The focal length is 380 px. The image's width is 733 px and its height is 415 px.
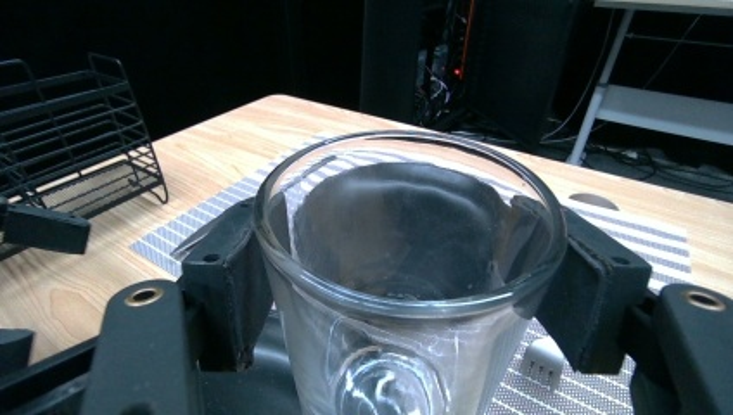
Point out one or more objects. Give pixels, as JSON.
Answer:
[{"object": "clear drinking glass", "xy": [407, 286]}]

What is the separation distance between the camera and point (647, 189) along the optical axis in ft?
1.390

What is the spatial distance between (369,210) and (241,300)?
6.3 cm

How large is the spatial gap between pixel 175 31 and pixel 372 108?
0.764m

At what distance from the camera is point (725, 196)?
150.8cm

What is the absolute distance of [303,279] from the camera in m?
0.064

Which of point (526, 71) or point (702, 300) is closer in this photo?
point (702, 300)

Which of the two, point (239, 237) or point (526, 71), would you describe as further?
point (526, 71)

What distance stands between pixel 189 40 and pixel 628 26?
4.998 feet

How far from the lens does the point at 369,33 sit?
137.7 centimetres

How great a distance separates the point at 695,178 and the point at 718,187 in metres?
0.080

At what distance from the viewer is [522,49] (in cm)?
154.8

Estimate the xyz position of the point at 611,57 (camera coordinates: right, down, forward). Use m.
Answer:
(0.931, -0.567, 1.412)

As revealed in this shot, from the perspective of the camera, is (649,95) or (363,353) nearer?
(363,353)

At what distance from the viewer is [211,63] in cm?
125.2

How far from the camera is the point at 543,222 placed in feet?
0.275

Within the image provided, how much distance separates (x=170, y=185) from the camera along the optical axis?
43.9 centimetres

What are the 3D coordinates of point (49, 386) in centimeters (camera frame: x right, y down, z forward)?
(-5.2, 3.0, 6.2)
